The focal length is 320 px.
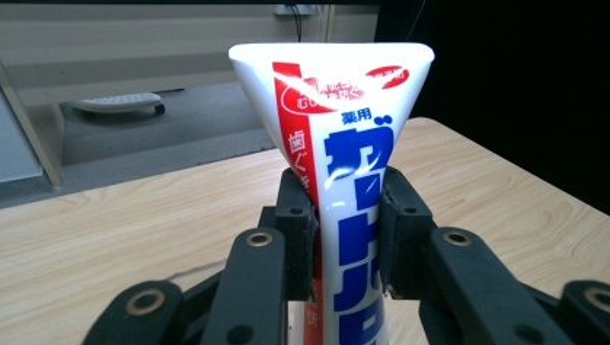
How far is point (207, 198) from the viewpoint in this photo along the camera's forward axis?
32.9 cm

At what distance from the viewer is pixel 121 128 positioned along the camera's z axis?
162.5cm

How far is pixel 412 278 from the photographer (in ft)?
0.265

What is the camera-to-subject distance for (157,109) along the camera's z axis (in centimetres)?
182.2

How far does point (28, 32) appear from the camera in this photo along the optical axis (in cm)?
95.8

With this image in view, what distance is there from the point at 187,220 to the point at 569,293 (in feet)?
0.970

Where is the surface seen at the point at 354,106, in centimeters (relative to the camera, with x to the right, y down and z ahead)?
(1.3, -1.7, 8.2)

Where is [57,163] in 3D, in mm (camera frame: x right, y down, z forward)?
(-1011, -36, 1282)

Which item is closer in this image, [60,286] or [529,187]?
[60,286]

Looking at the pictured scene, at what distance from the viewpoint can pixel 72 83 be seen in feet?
3.543

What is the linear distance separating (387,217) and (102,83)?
1.320 metres

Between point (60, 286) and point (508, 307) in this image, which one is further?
point (60, 286)

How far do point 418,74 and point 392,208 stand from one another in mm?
37

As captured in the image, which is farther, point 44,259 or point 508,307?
point 44,259

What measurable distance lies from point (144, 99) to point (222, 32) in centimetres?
70.3

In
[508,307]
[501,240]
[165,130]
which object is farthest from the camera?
[165,130]

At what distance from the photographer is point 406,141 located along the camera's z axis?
1.515ft

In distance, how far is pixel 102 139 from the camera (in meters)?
1.536

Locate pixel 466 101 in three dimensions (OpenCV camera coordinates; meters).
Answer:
(0.525, -0.232, 1.020)

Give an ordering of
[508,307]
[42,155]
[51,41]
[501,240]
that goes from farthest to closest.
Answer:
[42,155]
[51,41]
[501,240]
[508,307]

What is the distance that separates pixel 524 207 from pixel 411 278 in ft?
1.161

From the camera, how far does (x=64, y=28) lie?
989 mm

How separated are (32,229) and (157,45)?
1.039m
